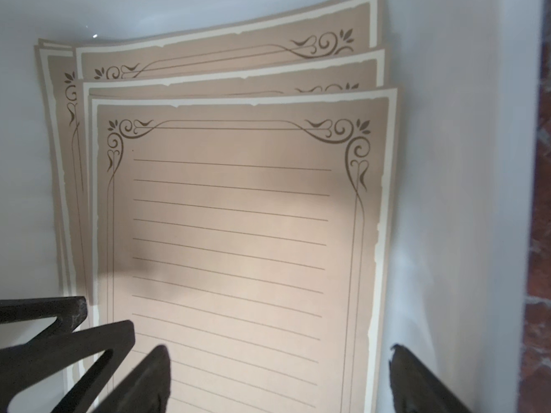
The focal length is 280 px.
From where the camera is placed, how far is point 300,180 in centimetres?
14.6

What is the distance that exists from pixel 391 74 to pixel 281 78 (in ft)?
0.176

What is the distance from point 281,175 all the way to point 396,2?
89 mm

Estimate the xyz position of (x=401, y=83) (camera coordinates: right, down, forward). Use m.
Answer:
(0.057, -0.052, 0.124)

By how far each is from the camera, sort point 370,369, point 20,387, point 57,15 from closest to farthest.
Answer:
point 20,387, point 370,369, point 57,15

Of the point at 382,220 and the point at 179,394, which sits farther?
the point at 179,394

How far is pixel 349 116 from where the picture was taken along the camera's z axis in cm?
13.4

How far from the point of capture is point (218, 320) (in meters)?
0.171

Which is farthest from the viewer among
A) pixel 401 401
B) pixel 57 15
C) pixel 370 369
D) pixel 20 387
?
pixel 57 15

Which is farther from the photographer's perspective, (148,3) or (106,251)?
(106,251)

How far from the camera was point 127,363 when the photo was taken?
0.198 m

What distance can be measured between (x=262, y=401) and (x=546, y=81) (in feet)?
0.668

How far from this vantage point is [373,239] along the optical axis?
13.6 cm

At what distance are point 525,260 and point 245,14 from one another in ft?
0.577

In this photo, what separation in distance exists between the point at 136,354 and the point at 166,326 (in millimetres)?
34

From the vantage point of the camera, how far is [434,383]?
7.5cm

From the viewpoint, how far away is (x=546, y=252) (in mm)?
122

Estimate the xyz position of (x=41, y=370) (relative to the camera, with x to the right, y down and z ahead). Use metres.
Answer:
(-0.095, 0.062, 0.116)

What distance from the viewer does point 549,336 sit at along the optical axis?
0.125 meters

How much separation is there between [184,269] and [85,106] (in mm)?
122

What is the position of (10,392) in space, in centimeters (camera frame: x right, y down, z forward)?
(-9.6, 6.3, 10.4)

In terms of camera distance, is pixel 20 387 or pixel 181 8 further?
pixel 181 8

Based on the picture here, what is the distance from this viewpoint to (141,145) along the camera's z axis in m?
0.178
